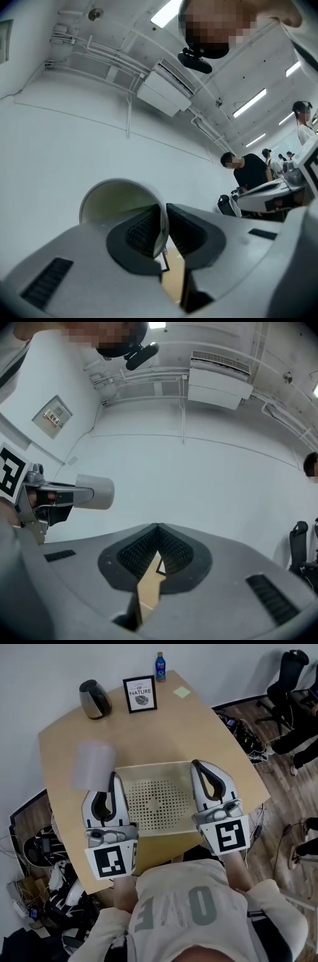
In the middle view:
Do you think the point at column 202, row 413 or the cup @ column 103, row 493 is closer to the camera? the cup @ column 103, row 493
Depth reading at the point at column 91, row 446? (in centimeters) approximately 132.9 cm
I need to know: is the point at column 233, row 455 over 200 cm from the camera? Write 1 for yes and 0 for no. 0
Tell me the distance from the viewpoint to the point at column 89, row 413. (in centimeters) approximately 133.5 cm
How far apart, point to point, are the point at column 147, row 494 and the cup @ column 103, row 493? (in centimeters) approximately 78.6 cm
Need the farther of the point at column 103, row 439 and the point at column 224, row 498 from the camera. the point at column 103, row 439
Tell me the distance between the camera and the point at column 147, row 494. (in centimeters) approximately 96.3 cm
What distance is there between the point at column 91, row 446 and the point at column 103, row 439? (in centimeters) approximately 25.8 cm
